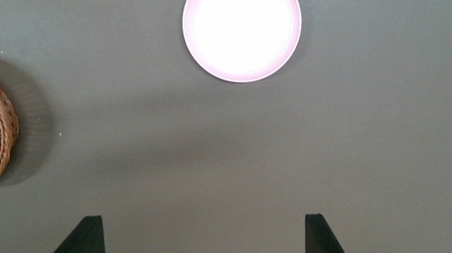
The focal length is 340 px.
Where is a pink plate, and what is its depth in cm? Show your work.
Pixel: (241, 23)
Edges: (183, 22), (300, 22)
Apparent size = 300 − 183 = 117 px
Actual size ≈ 19.6 cm
Distance = focal length × actual size ÷ apparent size = 340 × 19.6 ÷ 117 = 57.0 cm
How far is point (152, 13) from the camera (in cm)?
59.1
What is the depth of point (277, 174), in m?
0.638
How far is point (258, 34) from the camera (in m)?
0.585
